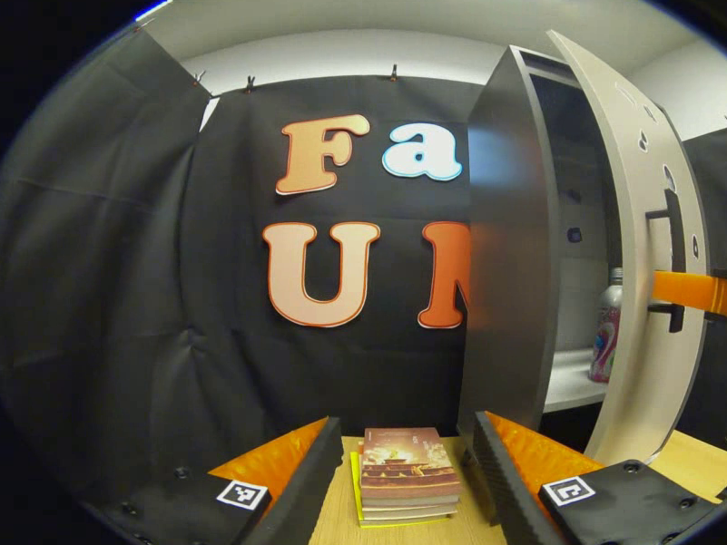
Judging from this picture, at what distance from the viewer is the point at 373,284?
0.794m

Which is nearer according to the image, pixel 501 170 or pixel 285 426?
pixel 501 170

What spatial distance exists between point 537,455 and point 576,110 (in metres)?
0.682

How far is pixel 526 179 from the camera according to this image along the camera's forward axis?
1.127ft

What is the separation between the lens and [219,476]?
7.4cm

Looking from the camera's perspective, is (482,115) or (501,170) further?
(482,115)

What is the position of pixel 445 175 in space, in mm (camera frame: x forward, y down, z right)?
(811, -334, 233)

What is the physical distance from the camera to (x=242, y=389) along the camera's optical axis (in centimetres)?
83.1

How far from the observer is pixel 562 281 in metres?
0.563

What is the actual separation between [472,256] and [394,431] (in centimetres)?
51.1

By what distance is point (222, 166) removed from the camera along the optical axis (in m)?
0.855

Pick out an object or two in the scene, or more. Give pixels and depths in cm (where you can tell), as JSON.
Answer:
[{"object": "cabinet", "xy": [505, 257], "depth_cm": 43.1}, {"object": "dark handle", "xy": [677, 257]}, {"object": "white shelf", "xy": [571, 384], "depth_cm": 33.9}, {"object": "clear bottle", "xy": [605, 339]}]

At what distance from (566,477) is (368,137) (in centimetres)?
98.1

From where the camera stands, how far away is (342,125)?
2.806 feet

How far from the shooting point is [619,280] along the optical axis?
333 millimetres

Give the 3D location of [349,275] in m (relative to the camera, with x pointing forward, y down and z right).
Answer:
(0.802, 0.008, -0.038)

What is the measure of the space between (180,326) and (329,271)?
51.2cm

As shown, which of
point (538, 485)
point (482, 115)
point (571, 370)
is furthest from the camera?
point (482, 115)
